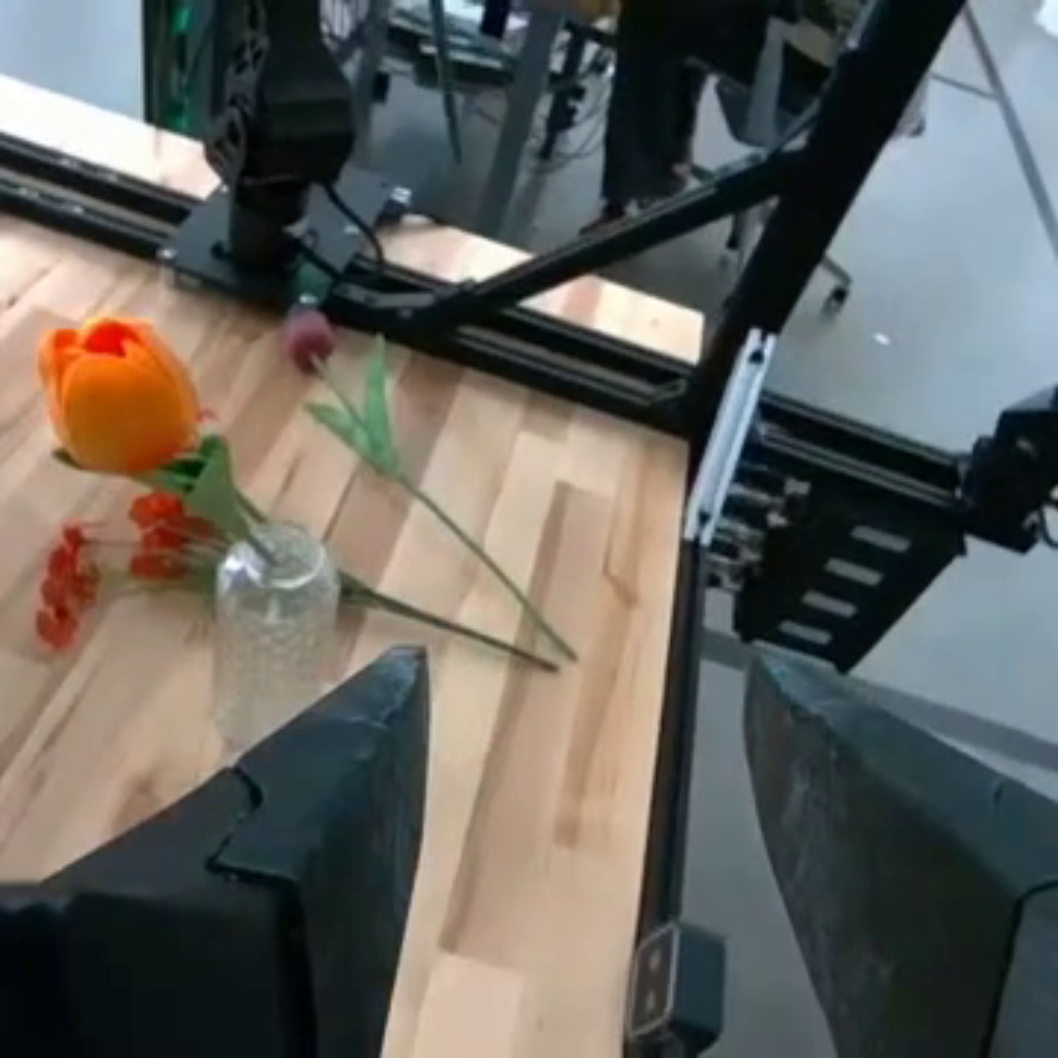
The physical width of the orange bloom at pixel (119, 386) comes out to 33 mm.
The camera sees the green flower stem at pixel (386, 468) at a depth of 638 mm.
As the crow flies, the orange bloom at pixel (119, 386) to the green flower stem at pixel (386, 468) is 420 mm.
